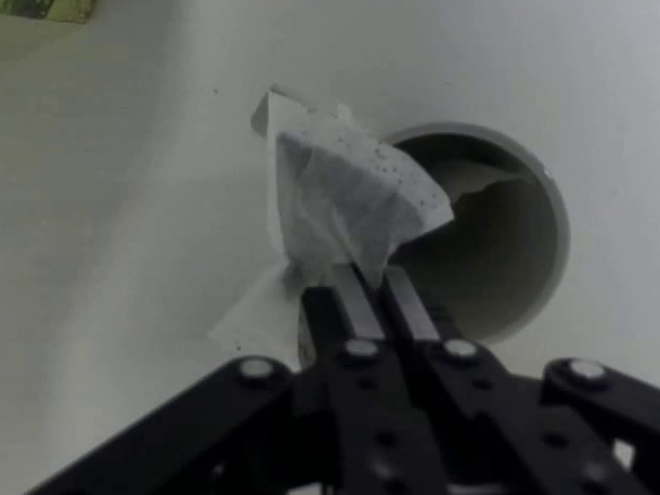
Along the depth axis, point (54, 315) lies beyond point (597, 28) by 5cm.
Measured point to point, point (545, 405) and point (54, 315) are 31cm apart.
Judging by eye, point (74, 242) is 37cm from the camera.
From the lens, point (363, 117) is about 34cm away.
